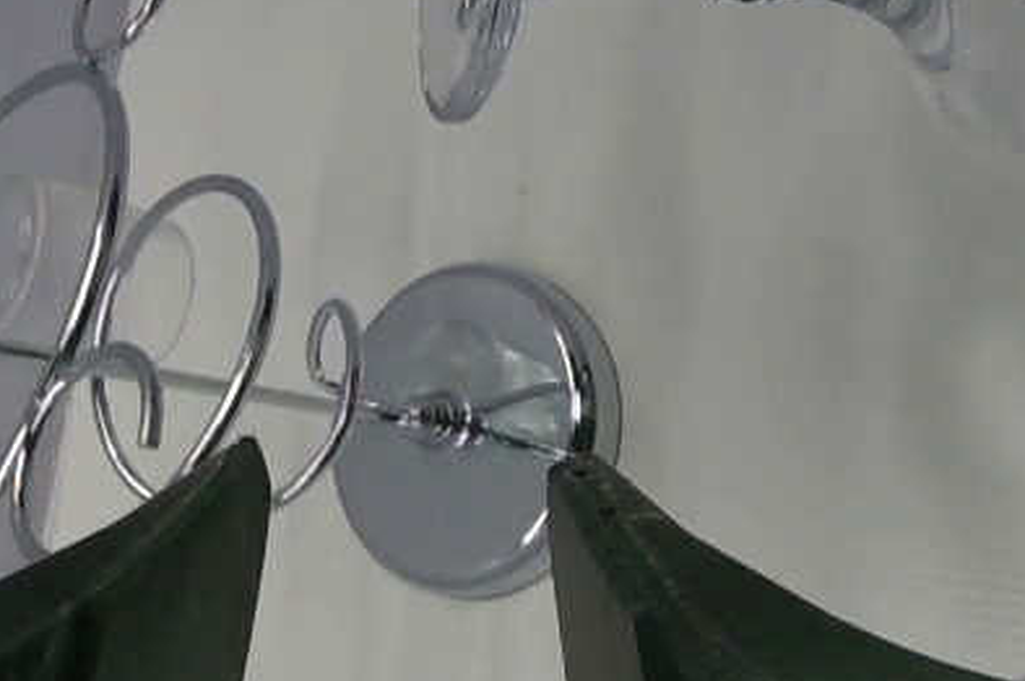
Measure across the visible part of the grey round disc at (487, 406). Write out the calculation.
Physical span ≈ 14.1 cm
Edge pixels: (447, 594), (517, 272)
Apparent span = √((517 − 447)² + (594 − 272)²) = 330 px
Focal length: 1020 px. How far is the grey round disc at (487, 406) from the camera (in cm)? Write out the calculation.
Distance = focal length × physical span / apparent span = 1020 × 14.1 / 330 = 43.6 cm
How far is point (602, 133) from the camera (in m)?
0.443
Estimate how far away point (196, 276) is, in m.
0.607
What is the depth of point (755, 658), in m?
0.076
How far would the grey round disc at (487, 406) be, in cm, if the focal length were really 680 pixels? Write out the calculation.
Distance = focal length × physical span / apparent span = 680 × 14.1 / 330 = 29.1 cm
